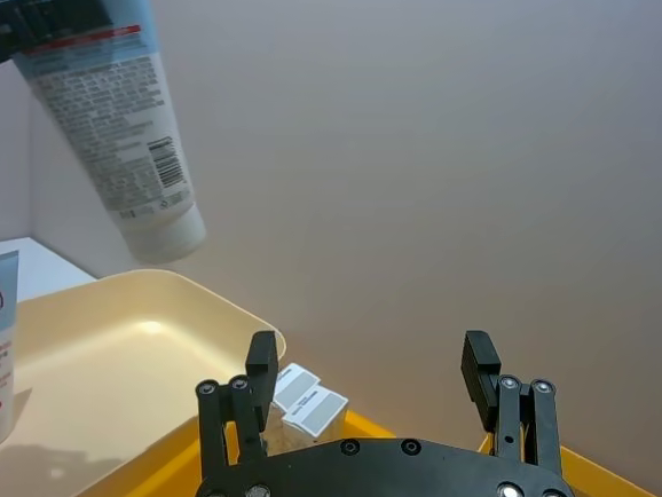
Q1. What distance separates the spot at (301, 393) from the camera? I need it in meters. Digits only.
A1. 0.402

Q2. What distance separates the spot at (297, 494) from the camera? I need it in meters. Digits only.
A2. 0.108

Q3. What distance separates the spot at (401, 112) from the camera? I need it in meters. Digits only.
A3. 0.408

